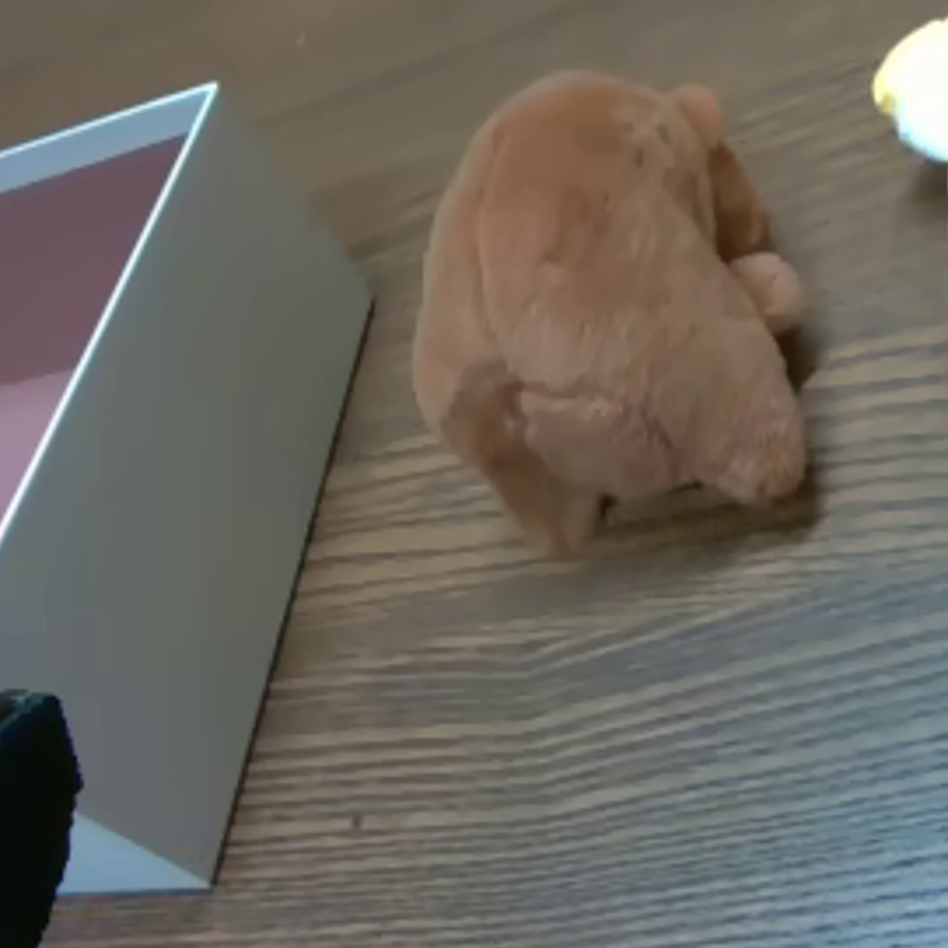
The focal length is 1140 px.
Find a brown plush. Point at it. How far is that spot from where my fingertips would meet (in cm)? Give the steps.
Where the fingertips would meet: at (592, 761), depth ~ 9.5 cm
Brown plush: at (610, 302), depth ~ 23.3 cm
Forward = object depth - fingertip depth = 23.3 - 9.5 = 13.8 cm
Right of the fingertips ~ 0.3 cm
Down from the fingertips ~ -4.3 cm
Distance = sqrt(forward**2 + right**2 + down**2) = sqrt(13.8**2 + 0.3**2 + (-4.3)**2) = 14.5 cm
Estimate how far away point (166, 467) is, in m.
0.258
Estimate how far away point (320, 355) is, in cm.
34.3
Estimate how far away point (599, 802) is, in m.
0.239
